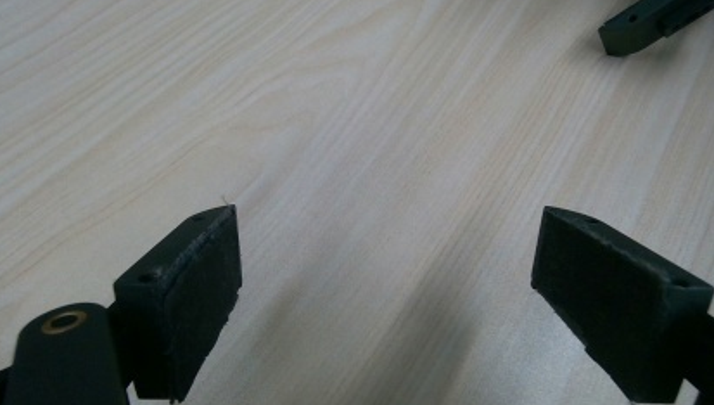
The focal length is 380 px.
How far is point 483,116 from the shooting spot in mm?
159

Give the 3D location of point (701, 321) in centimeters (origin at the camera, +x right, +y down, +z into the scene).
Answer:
(5.7, 2.0, 6.3)

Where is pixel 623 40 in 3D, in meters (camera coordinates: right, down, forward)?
(0.115, -0.070, 0.162)

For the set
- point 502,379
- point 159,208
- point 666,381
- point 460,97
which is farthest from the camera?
point 460,97

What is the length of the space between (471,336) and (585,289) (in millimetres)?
49

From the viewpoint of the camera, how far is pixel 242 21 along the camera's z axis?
180 mm

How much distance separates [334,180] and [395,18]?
0.316ft

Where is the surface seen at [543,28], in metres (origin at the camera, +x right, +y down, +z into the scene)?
(0.092, -0.086, 0.184)

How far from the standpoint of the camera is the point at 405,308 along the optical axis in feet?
0.406

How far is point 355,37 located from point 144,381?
0.161m

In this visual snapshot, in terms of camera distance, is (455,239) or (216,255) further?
(455,239)

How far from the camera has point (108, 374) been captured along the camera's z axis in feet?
0.164

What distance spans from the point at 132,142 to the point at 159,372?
4.42 inches

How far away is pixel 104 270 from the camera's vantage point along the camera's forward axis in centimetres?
12.5

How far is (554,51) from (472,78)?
0.150 feet

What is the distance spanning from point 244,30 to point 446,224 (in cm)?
13.1

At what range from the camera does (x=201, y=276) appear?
76mm

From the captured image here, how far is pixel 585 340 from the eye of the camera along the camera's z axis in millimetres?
80

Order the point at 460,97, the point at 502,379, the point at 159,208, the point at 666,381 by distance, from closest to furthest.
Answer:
the point at 666,381
the point at 502,379
the point at 159,208
the point at 460,97

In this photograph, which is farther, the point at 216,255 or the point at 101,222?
the point at 101,222

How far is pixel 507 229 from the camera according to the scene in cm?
13.7

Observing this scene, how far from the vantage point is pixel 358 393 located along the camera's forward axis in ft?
0.369
